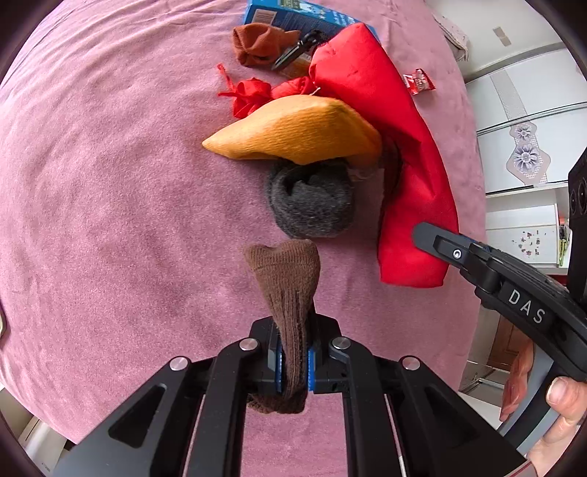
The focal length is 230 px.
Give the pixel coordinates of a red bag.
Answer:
(385,147)

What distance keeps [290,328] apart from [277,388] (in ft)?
0.077

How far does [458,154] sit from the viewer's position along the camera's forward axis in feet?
1.059

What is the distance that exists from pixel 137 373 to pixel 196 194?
164 mm

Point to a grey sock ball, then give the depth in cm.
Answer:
[312, 202], 15.5 cm

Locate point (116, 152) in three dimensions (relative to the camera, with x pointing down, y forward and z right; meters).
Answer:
(-0.080, 0.136, -0.152)

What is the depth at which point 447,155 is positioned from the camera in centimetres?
30.2

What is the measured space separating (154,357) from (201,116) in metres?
0.212

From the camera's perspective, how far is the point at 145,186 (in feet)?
0.485

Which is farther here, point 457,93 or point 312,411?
point 457,93

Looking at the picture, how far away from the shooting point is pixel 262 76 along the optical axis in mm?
187

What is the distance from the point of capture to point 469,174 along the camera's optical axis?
13.39 inches

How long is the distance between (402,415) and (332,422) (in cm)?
21.2

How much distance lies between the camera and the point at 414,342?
24.6cm

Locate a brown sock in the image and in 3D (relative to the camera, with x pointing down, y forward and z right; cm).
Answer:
[288,294], at (1.9, 8.7, -0.2)

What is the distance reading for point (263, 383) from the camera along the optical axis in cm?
6.6

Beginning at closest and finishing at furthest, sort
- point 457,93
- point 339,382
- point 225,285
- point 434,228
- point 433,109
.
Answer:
point 339,382 < point 434,228 < point 225,285 < point 433,109 < point 457,93

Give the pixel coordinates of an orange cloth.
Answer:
[294,132]

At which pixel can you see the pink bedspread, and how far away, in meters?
(110, 184), 0.136 meters

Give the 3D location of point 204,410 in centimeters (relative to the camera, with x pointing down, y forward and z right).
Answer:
(4.5, 4.5, -2.4)

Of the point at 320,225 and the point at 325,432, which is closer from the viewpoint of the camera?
the point at 320,225

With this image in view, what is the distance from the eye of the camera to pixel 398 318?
9.21 inches
